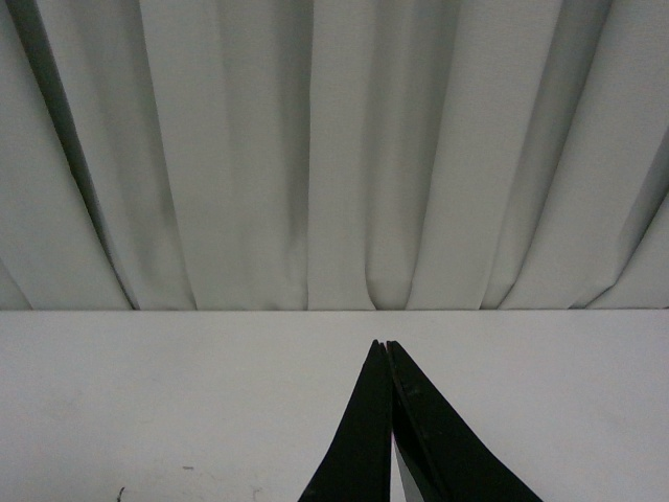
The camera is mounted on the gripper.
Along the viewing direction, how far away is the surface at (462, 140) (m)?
0.383 m
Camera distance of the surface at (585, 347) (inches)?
19.5 in
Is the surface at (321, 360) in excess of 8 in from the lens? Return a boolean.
True
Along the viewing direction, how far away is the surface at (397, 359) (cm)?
8.9 cm
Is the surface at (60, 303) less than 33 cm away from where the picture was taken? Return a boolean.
False
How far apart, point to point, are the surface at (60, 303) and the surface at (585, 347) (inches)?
26.0 in
